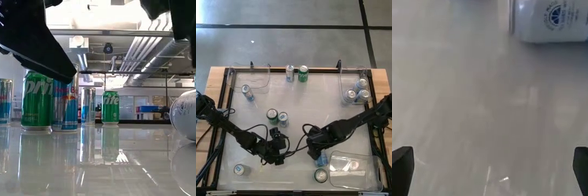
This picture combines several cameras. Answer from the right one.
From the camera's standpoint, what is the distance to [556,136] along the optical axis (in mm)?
195

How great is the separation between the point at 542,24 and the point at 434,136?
12.5 cm

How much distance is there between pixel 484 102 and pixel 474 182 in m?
0.068

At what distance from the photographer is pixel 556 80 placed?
0.732 ft

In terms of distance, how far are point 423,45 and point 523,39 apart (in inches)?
3.87

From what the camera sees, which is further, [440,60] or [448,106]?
[440,60]

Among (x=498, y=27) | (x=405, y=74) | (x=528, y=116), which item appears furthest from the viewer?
(x=498, y=27)

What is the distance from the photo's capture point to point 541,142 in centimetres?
19.2

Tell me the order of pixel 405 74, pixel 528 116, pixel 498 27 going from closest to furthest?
pixel 528 116
pixel 405 74
pixel 498 27

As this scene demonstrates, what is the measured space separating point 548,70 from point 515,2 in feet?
0.210

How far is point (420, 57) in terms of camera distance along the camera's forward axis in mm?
243

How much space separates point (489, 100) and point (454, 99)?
29mm

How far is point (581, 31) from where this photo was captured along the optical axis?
217 mm

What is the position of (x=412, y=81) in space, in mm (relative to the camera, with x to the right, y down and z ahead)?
(-71, -15, 228)

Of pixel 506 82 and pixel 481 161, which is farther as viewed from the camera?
pixel 506 82

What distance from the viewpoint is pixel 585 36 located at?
0.222 metres

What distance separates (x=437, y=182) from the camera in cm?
17.7

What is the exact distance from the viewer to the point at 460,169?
182mm

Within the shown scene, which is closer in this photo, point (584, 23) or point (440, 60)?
point (584, 23)

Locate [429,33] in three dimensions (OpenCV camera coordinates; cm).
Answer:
(-6.2, -6.6, 26.1)

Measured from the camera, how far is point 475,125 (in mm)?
202

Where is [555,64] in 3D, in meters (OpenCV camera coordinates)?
(0.057, -0.029, 0.233)

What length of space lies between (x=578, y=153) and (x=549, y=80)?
123mm
